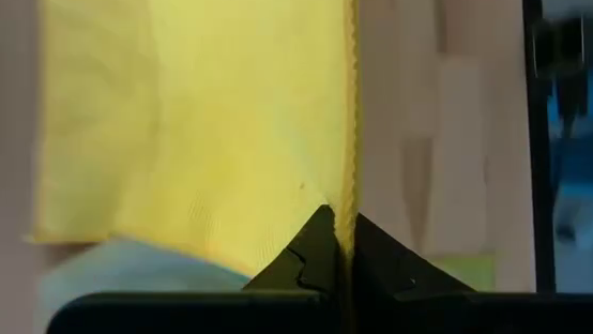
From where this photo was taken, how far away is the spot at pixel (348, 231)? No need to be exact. Around 9 centimeters.
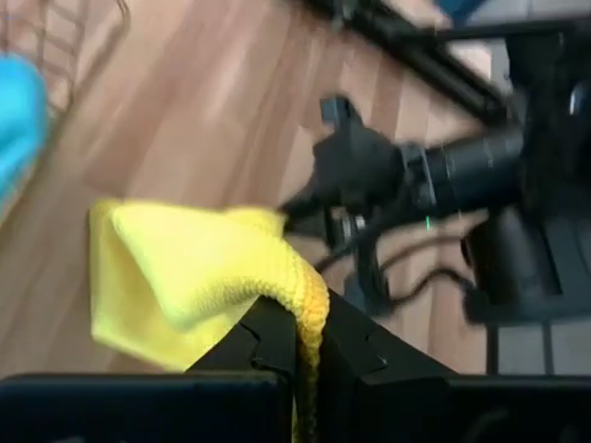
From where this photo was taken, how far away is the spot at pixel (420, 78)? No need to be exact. Around 60 centimeters.
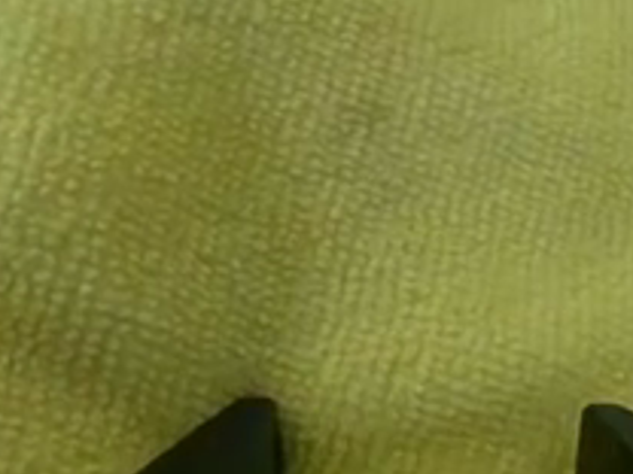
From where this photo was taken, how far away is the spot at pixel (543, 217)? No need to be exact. Around 12 centimeters.
